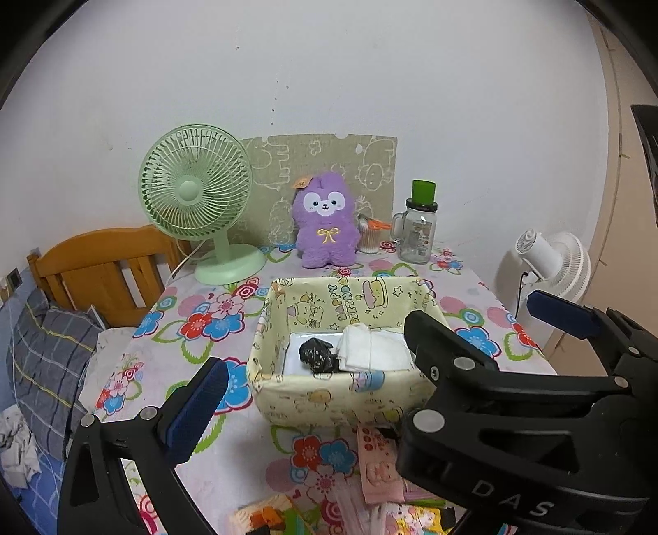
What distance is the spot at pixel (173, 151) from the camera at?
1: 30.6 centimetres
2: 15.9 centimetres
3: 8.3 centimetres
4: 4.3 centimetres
1: 30.6 centimetres
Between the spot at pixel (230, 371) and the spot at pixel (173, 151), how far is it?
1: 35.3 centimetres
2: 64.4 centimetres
1: 35.3 centimetres
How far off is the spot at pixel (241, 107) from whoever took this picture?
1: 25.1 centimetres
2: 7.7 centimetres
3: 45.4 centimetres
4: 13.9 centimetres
3: 45.4 centimetres
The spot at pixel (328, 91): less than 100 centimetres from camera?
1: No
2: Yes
2: Yes
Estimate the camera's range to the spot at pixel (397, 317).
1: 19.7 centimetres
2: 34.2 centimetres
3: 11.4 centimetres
2: 34.2 centimetres
